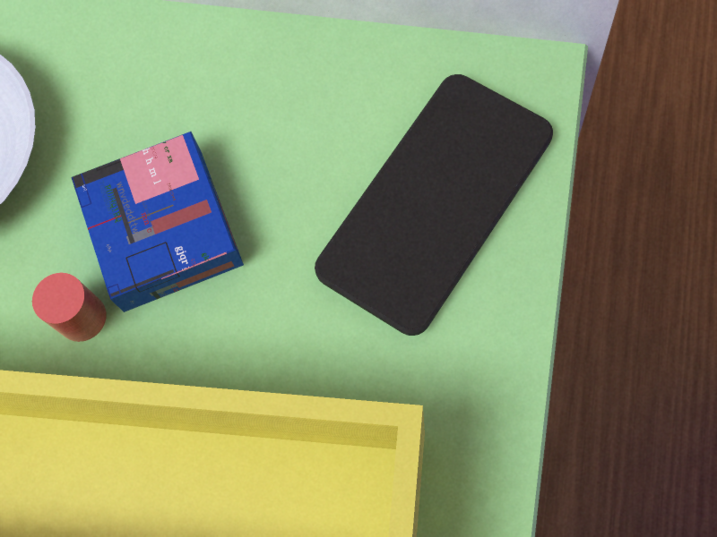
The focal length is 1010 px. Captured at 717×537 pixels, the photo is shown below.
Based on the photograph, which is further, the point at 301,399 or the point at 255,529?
the point at 255,529

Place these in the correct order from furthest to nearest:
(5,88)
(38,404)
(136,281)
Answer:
(5,88)
(136,281)
(38,404)

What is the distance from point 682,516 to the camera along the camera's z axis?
1.161 metres

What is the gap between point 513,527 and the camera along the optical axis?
20.50 inches

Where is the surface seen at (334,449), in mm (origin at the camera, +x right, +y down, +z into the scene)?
(-13, 97, 538)

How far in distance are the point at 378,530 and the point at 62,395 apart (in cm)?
17.4

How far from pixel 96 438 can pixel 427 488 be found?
181 mm

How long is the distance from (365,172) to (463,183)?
0.059 metres

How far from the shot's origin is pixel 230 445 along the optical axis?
542 millimetres

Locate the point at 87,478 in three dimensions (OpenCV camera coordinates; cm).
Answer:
(-14.6, 11.3, 54.2)

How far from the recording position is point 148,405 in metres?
0.482

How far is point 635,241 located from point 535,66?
0.715 metres

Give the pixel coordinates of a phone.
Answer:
(434,204)

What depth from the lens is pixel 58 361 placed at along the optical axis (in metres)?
0.568

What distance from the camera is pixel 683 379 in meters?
1.213

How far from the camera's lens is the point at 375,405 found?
0.471 meters

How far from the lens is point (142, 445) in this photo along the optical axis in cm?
54.6

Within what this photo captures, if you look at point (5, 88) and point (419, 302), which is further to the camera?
point (5, 88)
